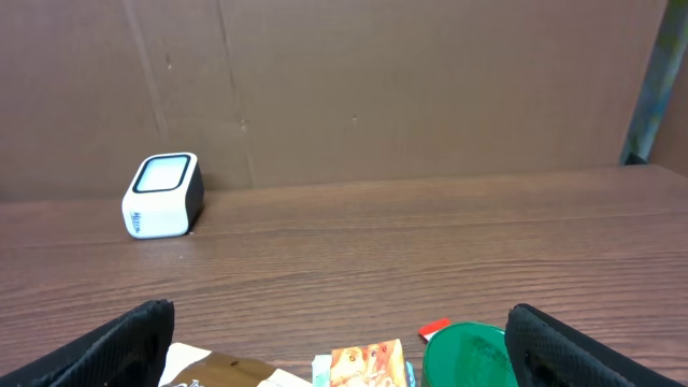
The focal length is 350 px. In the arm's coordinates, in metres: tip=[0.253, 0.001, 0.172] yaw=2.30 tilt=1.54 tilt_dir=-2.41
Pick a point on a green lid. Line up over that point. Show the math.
Green lid: pixel (467, 358)
Spot straight below the gripper: below the picture
Error right in the picture ≈ 0.064 m
Error up in the picture ≈ 0.065 m
Picture right, in the arm's axes = (cos(yaw), sin(yaw)) = (cos(2.30), sin(2.30)) = (-0.666, 0.746)
Picture up, in the arm's axes = (-sin(yaw), cos(yaw)) = (-0.746, -0.666)
Move = error right × picture right + error up × picture up = 0.064 × (-0.666, 0.746) + 0.065 × (-0.746, -0.666) = (-0.091, 0.004) m
Target = tip + move = (0.253, 0.001) + (-0.091, 0.004) = (0.162, 0.005) m
Length of the move = √((-0.091)² + 0.004²) = 0.091 m
Lined up before the move (within 0.02 m)? 0.091 ≥ 0.02, so no
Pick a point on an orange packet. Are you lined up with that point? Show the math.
Orange packet: pixel (369, 366)
Spot straight below the gripper: below the picture
Error right in the picture ≈ 0.009 m
Error up in the picture ≈ 0.086 m
Picture right, in the arm's axes = (cos(yaw), sin(yaw)) = (cos(2.30), sin(2.30)) = (-0.666, 0.746)
Picture up, in the arm's axes = (-sin(yaw), cos(yaw)) = (-0.746, -0.666)
Move = error right × picture right + error up × picture up = 0.009 × (-0.666, 0.746) + 0.086 × (-0.746, -0.666) = (-0.070, -0.051) m
Target = tip + move = (0.253, 0.001) + (-0.070, -0.051) = (0.183, -0.050) m
Length of the move = √((-0.070)² + (-0.051)²) = 0.087 m
Lined up (within 0.02 m)? 0.087 ≥ 0.02, so no
